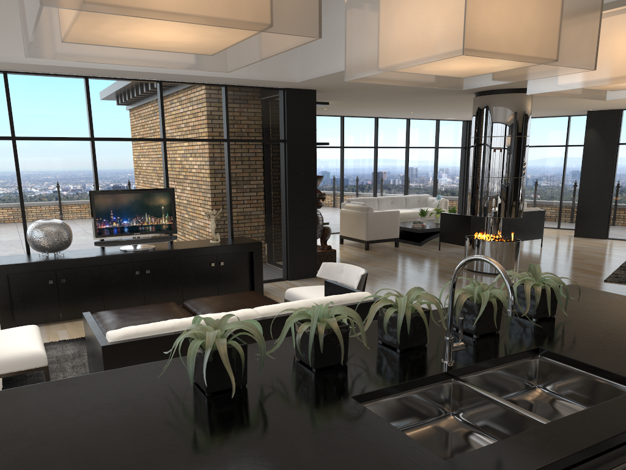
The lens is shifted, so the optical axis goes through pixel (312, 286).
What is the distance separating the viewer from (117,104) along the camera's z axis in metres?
6.54

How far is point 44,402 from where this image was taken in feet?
5.45

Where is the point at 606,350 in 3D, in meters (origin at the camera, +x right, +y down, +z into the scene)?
(1.12, 0.24, 2.07)

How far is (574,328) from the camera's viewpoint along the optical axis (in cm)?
233

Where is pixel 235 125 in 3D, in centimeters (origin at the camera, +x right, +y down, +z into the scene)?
(-106, -219, 731)

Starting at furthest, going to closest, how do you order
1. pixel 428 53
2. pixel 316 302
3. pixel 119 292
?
pixel 119 292, pixel 316 302, pixel 428 53

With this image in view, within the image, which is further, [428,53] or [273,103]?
[273,103]

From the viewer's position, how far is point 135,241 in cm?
649

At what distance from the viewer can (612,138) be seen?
11431 mm

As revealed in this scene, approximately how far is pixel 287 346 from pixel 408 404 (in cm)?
56

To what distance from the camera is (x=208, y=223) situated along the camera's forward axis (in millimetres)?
7402

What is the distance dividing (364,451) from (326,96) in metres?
8.04

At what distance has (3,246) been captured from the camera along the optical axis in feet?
20.5

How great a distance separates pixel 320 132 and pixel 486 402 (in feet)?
37.3

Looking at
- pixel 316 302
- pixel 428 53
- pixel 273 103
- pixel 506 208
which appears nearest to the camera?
pixel 428 53

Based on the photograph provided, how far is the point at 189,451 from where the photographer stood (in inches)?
54.1

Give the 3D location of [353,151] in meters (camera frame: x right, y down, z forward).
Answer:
(0.96, -3.24, 12.96)

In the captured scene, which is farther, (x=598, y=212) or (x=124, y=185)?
(x=598, y=212)

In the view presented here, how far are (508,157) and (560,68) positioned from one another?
6.67 meters

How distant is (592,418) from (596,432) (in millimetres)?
83

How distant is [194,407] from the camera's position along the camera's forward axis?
5.32 feet

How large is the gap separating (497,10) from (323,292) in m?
4.21

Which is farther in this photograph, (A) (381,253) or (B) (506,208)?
(A) (381,253)
